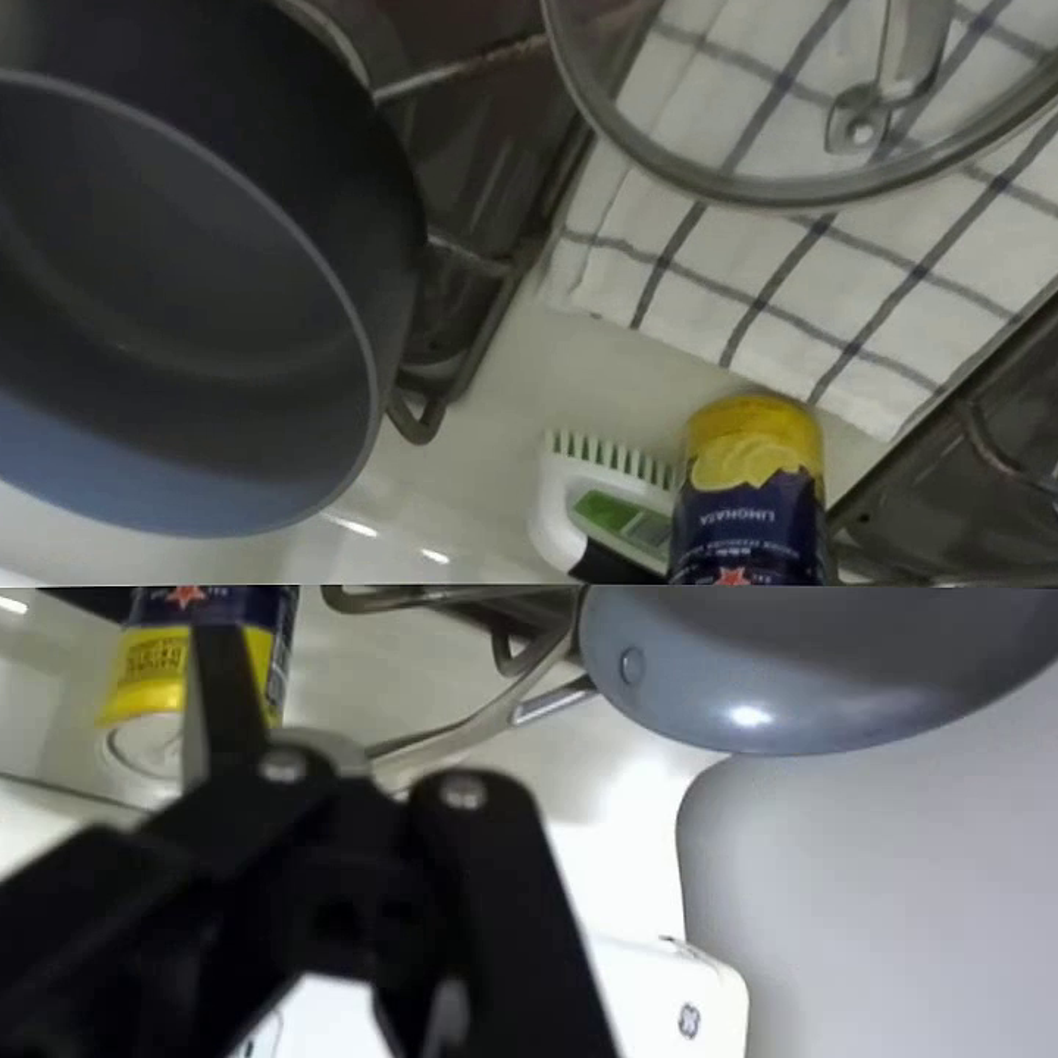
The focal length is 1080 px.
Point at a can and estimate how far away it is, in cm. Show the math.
Location: (747, 509)
Opposite edges: (679, 489), (822, 489)
Size in the image = 822 - 679 = 143 px
True size ≈ 5.4 cm
Depth = focal length · true size / size in the image = 1080 · 5.4 / 143 = 40.8 cm
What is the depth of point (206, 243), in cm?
38.9
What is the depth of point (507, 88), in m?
0.337
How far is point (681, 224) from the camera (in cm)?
38.3
